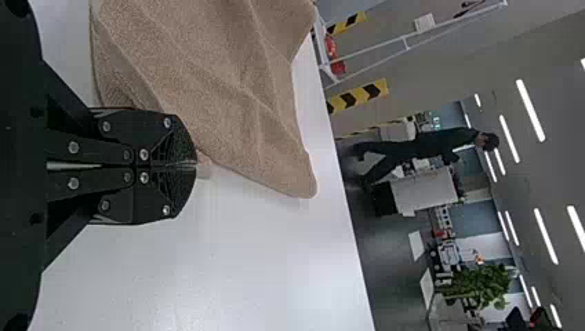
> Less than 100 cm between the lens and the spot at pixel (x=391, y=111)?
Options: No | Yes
No
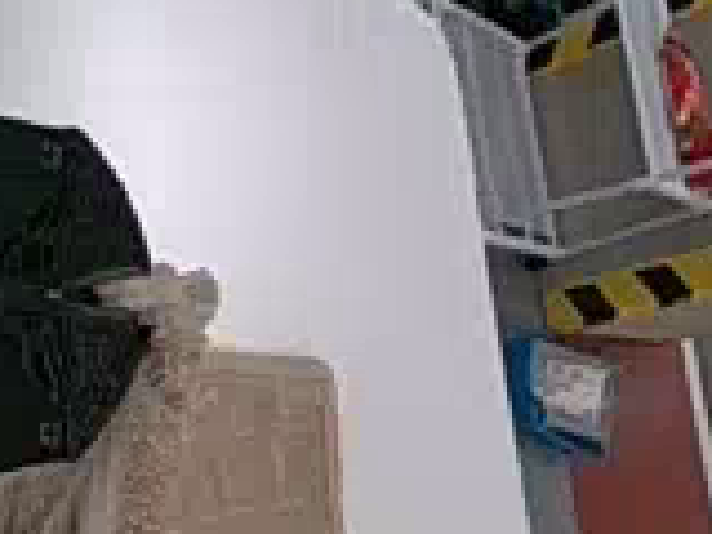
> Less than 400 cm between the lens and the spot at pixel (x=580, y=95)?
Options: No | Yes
Yes
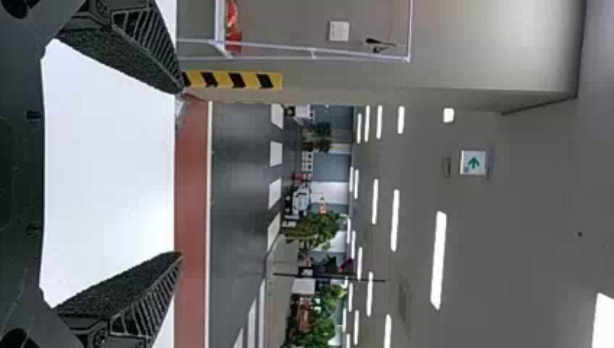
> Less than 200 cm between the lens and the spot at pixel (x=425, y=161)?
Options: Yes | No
No
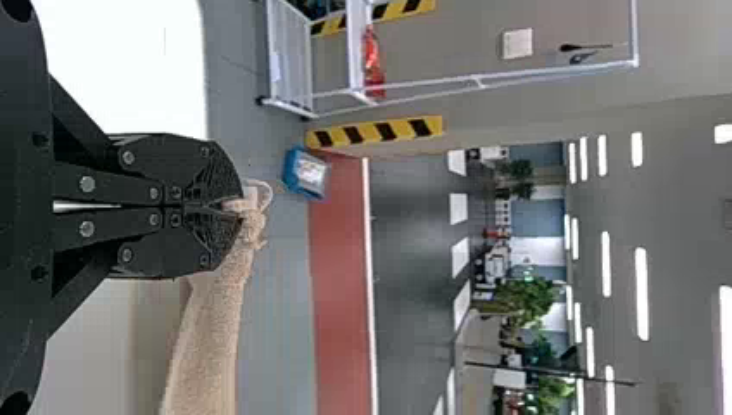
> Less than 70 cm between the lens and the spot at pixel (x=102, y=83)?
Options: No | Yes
Yes
